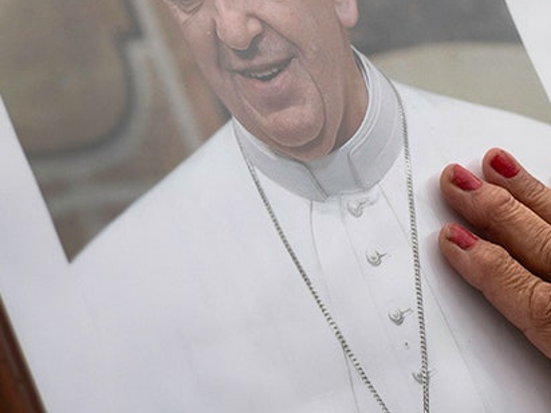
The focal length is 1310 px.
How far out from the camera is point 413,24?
2.60ft

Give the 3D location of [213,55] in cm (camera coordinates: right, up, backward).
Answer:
(-3, 8, -71)

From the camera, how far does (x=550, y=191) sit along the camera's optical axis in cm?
77

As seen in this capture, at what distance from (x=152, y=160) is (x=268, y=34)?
0.37 feet

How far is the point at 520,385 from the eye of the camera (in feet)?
2.36

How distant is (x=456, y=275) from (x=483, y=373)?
2.3 inches

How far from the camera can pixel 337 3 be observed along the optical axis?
766 mm

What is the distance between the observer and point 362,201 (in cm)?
72

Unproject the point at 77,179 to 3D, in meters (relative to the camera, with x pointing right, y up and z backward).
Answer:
(-0.09, 0.01, -0.64)

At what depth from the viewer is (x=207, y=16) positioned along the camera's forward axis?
27.9 inches

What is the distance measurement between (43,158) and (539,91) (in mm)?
339

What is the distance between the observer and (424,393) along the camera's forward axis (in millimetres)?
687

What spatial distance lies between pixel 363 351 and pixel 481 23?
0.25 metres

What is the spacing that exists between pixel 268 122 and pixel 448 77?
14 centimetres

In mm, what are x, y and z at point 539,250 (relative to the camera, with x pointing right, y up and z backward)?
(149, -25, -730)

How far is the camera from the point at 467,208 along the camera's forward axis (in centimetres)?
75

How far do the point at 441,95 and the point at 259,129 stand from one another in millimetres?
133

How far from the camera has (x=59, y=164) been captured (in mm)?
634
